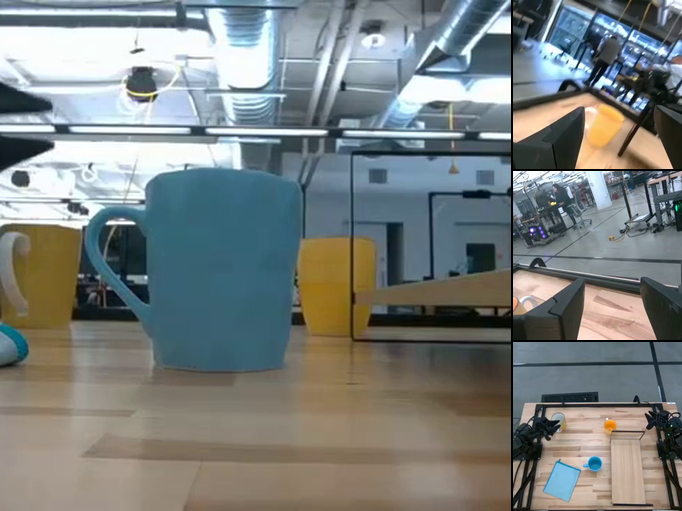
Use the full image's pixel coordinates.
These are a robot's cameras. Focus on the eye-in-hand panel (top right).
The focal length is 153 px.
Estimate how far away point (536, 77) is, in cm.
259.6
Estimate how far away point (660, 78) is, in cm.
69.8
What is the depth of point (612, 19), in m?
3.906
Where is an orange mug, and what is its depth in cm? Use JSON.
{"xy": [603, 124], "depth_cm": 40.5}
